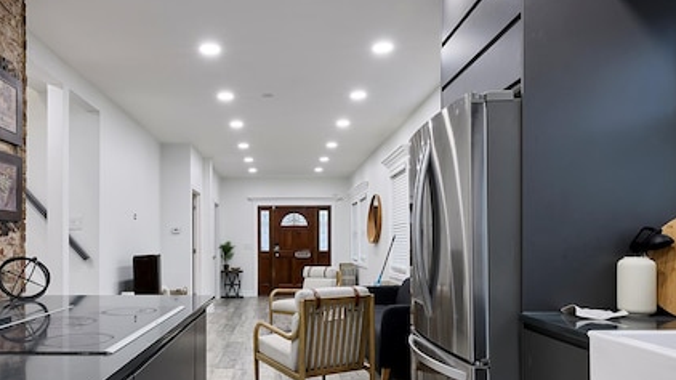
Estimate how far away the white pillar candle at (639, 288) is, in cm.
175.9
